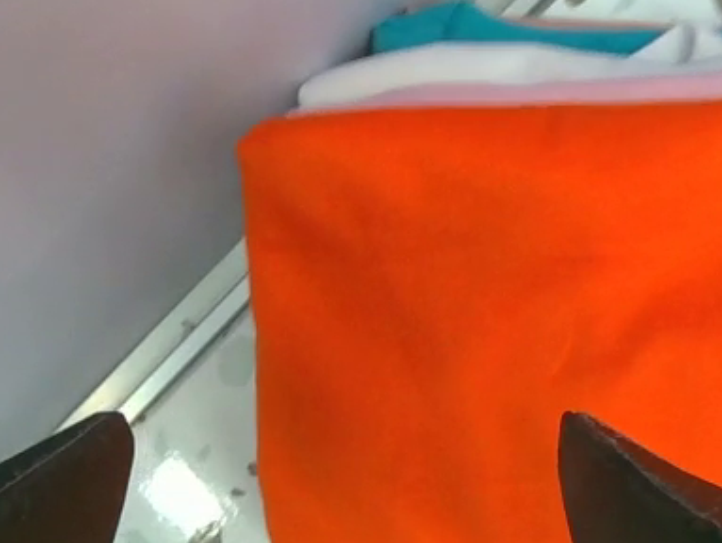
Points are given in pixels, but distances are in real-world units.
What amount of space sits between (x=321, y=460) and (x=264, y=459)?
0.02 m

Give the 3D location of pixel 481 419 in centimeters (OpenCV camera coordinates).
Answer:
(3.6, 4.5, 21.9)

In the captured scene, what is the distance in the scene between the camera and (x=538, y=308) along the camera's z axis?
213 millimetres

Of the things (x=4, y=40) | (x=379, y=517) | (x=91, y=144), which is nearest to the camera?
(x=4, y=40)

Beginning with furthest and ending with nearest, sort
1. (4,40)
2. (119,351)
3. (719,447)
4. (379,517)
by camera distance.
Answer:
(119,351), (379,517), (719,447), (4,40)

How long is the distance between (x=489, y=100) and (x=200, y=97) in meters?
0.09

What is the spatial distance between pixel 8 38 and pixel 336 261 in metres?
0.11

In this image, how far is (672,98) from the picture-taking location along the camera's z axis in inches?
8.45

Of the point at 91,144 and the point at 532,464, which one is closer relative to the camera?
the point at 91,144

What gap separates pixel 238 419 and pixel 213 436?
0.54 inches

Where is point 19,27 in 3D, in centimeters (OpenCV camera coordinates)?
(-6.2, -4.4, 13.7)

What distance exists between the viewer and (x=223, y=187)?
28.9cm

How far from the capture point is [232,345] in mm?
341

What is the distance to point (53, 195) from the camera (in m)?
0.19

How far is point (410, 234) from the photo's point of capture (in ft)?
0.71

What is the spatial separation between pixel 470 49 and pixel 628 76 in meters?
0.05

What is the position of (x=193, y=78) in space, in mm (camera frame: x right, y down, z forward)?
(-46, -53, 206)

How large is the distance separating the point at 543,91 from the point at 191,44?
10.5 centimetres

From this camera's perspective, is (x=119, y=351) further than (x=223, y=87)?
Yes

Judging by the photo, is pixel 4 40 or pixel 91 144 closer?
pixel 4 40

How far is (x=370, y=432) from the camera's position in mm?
230

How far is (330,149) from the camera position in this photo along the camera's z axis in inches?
8.62

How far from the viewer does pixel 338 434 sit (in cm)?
23.3
